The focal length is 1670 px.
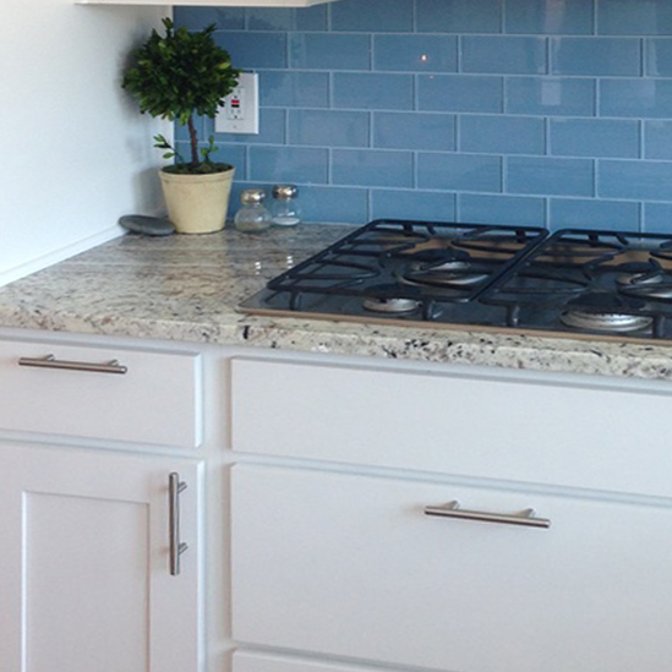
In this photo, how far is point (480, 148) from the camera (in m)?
2.86

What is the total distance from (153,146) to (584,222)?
80 cm

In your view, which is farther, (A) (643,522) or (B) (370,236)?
(B) (370,236)

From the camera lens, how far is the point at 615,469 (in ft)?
7.15

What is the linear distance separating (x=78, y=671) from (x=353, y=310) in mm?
698

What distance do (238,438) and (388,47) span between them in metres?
0.86

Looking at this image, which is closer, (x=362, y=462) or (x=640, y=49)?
(x=362, y=462)

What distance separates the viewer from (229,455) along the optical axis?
239cm

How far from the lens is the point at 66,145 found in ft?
8.96

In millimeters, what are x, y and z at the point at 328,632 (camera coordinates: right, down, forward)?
(-10, 419, 2372)

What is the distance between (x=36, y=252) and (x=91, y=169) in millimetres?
233

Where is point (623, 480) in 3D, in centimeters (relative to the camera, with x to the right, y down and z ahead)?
(38, 19, 218)

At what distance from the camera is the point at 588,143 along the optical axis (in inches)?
110

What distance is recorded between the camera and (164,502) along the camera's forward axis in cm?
242

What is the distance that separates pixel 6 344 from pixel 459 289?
0.67m

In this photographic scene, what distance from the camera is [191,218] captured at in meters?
2.91

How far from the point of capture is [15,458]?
2490 millimetres

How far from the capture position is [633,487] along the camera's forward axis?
7.13 ft

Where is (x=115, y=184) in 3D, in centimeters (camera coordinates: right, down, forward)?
(-38, -26, 291)

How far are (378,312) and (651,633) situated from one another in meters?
0.57

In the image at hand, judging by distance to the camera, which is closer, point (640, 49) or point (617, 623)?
point (617, 623)
